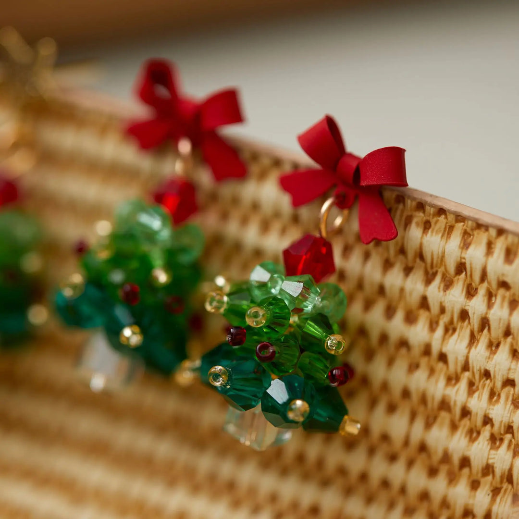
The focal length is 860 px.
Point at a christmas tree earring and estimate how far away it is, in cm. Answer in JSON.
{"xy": [298, 305], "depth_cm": 9.9}
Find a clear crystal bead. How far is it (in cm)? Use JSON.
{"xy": [254, 429], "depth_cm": 10.1}
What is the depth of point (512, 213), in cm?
10.8
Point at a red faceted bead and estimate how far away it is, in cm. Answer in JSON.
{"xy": [310, 258], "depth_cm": 10.2}
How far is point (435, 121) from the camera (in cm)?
11.8
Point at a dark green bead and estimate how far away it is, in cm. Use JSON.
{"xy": [238, 376], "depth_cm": 9.7}
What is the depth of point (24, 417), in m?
0.126
